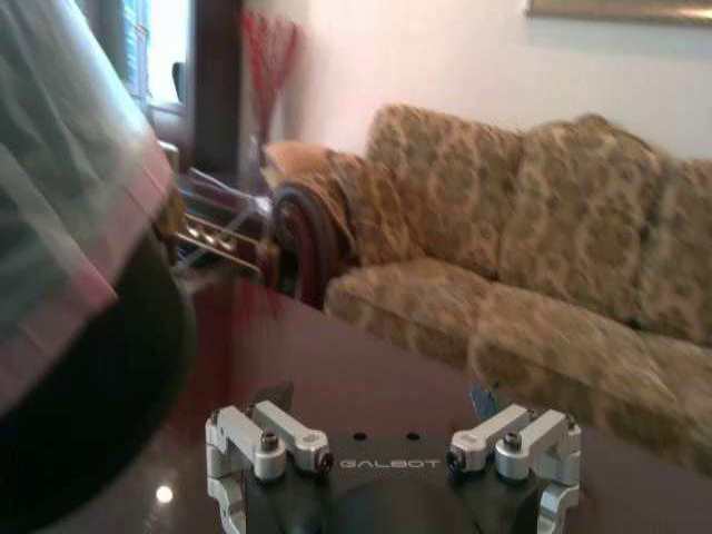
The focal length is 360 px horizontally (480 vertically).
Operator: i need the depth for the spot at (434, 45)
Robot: It's about 200.4 centimeters away.
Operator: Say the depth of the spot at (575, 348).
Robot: I'd say 111.0 centimeters.
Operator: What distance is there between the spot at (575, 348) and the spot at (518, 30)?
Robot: The distance is about 131.1 centimeters.
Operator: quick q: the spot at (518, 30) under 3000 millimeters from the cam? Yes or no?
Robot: yes
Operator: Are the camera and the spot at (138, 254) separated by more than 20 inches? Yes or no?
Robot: no
